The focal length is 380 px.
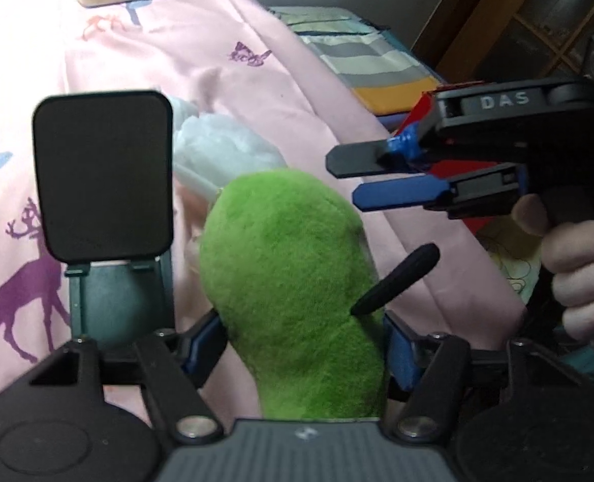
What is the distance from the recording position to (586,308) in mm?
138

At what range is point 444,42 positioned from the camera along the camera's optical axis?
127.5 centimetres

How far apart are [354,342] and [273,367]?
27 mm

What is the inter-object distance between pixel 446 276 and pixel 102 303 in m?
0.274

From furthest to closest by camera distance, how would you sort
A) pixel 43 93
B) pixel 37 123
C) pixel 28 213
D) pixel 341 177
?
1. pixel 43 93
2. pixel 28 213
3. pixel 341 177
4. pixel 37 123

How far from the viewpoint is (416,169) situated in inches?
7.01

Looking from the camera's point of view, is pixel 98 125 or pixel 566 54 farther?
pixel 566 54

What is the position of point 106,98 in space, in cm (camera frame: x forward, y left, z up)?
(14.6, 8.6, 6.3)

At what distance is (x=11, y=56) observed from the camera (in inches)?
11.38

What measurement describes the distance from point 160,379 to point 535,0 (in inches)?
59.32

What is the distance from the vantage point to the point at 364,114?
405 mm

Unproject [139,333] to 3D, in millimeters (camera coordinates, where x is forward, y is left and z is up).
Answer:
(211, 95, -57)

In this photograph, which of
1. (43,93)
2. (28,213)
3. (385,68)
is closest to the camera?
(28,213)

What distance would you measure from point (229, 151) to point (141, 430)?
0.688ft

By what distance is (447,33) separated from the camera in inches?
48.55

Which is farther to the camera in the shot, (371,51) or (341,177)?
(371,51)

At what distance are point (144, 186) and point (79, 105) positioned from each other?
51 millimetres

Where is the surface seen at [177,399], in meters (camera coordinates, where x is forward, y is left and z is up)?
(0.069, 0.024, -0.032)

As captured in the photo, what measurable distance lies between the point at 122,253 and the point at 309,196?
112 millimetres

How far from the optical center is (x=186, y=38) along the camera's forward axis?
38.5cm

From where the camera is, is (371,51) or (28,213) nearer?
(28,213)

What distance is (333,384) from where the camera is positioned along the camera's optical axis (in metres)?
0.113

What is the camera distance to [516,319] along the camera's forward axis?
321 millimetres
